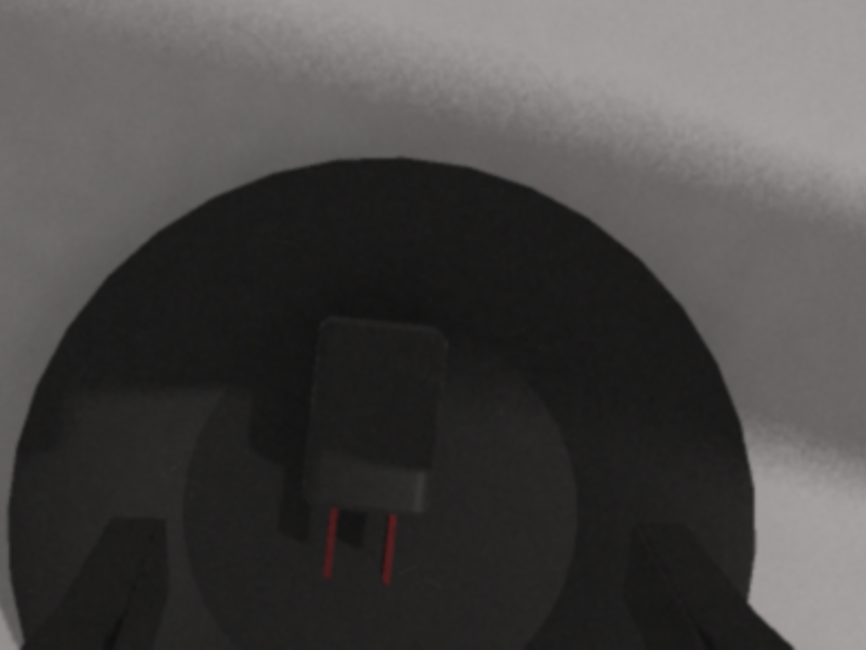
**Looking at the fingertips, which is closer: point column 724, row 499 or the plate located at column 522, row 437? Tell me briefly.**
The plate.

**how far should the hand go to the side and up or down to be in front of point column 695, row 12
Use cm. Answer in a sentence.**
Move 7.3 cm to the right and 8.8 cm up.

